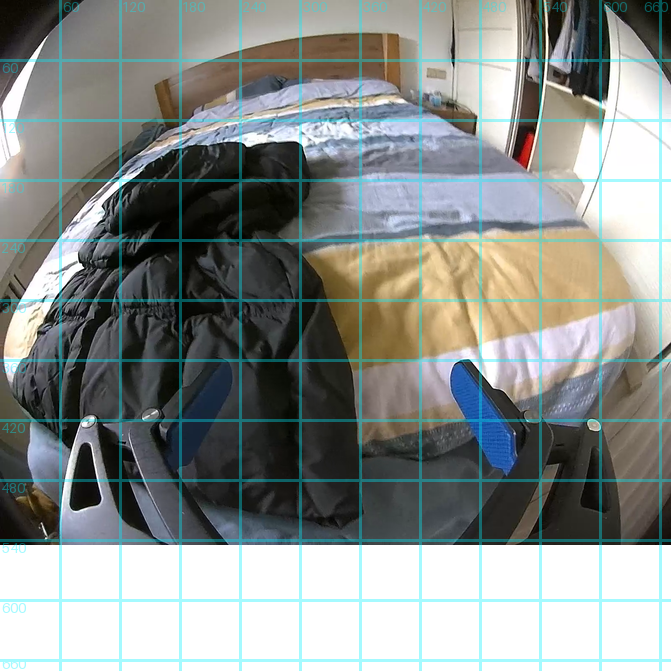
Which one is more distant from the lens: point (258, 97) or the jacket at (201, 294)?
Point (258, 97).
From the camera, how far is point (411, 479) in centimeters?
15.9 centimetres.
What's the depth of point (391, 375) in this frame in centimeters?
22.3 centimetres.
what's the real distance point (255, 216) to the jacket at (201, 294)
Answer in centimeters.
13.9 centimetres.
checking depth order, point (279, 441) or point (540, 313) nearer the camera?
Point (279, 441).
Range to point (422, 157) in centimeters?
51.9 centimetres.
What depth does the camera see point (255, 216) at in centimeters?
33.6 centimetres.
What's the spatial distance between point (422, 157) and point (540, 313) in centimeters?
42.9 centimetres.
